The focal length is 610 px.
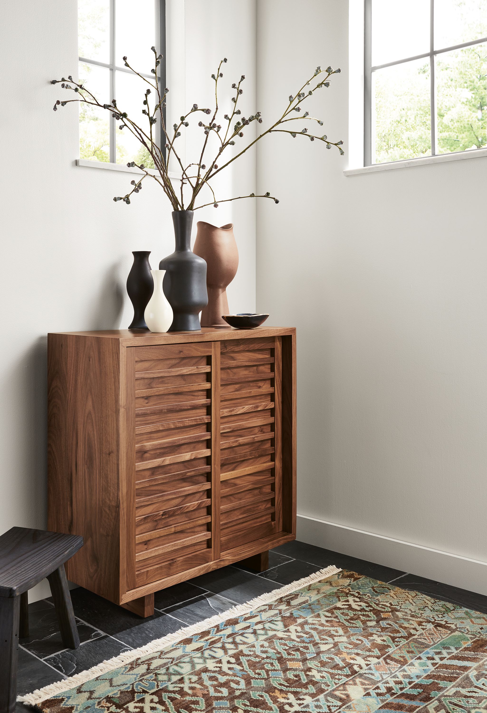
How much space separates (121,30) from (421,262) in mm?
1624

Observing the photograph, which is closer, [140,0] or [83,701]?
[83,701]

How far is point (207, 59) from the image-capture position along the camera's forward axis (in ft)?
9.16

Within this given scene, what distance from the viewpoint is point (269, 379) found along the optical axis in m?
2.51

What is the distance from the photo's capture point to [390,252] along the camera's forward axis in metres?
2.58

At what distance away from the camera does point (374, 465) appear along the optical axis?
2678 millimetres

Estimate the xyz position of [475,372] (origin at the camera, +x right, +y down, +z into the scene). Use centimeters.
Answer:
(89, 6, 233)

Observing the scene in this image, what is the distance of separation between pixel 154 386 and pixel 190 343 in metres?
0.21

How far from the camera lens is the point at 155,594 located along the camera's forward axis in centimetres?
234

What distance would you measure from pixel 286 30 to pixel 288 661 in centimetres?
270

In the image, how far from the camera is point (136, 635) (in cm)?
202

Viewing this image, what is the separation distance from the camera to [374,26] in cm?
273

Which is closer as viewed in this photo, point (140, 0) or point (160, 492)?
point (160, 492)

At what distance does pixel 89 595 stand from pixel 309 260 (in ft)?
5.67

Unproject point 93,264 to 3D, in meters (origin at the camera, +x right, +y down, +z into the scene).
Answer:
(-0.59, -0.36, 2.40)

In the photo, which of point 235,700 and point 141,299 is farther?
point 141,299

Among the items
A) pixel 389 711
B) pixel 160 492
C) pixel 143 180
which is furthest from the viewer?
pixel 143 180

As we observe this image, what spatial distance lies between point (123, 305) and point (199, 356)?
1.66ft

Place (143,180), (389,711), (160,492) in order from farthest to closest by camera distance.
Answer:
(143,180)
(160,492)
(389,711)

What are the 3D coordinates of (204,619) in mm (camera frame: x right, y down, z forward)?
(-137, 917, 2127)

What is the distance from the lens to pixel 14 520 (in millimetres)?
2203

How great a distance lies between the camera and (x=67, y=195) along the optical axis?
229 centimetres

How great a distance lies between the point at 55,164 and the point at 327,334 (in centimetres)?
137
